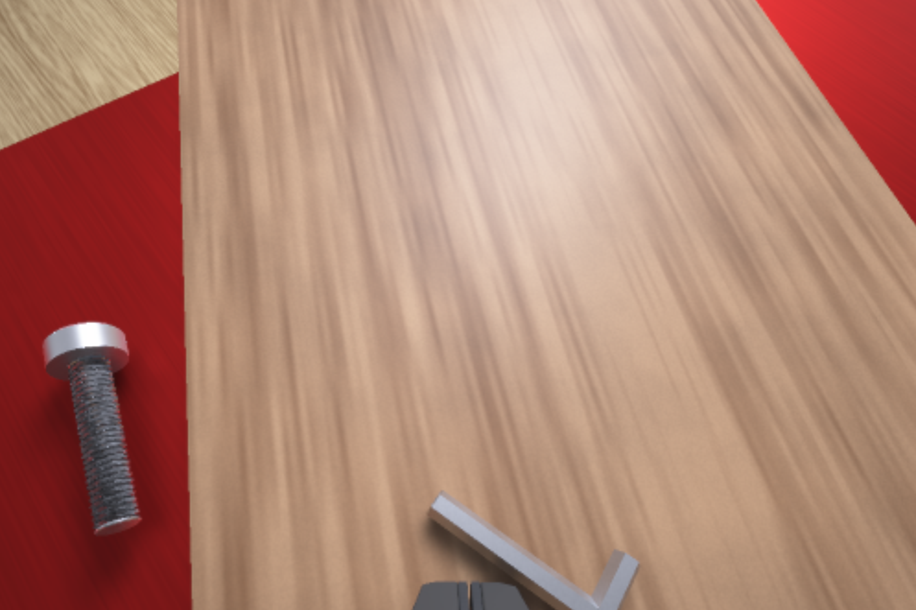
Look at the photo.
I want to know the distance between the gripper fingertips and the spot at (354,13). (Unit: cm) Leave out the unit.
22.0
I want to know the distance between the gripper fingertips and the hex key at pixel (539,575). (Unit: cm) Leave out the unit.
1.8
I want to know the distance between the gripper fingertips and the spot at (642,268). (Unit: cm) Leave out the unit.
11.4
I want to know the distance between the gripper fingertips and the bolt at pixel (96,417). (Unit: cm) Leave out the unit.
10.2
